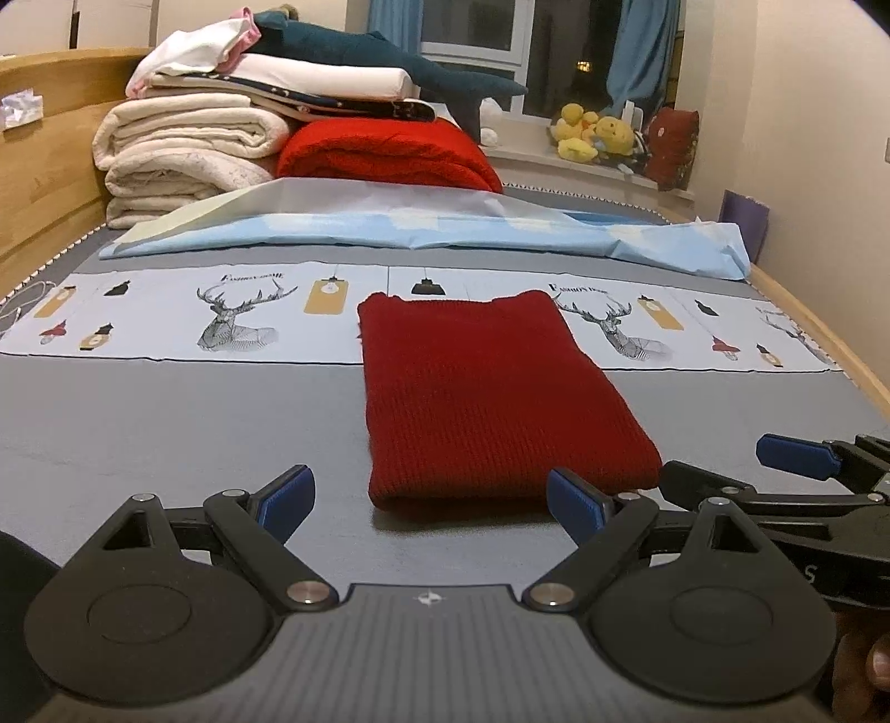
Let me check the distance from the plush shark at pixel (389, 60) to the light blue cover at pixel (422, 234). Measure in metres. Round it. 0.59 m
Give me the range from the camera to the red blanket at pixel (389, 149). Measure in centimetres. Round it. 89 cm
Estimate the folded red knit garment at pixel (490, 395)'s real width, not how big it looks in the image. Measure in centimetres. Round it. 25 cm
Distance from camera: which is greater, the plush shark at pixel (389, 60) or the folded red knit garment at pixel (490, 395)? The plush shark
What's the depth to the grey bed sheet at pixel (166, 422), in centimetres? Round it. 40 cm
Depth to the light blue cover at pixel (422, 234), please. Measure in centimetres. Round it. 90 cm
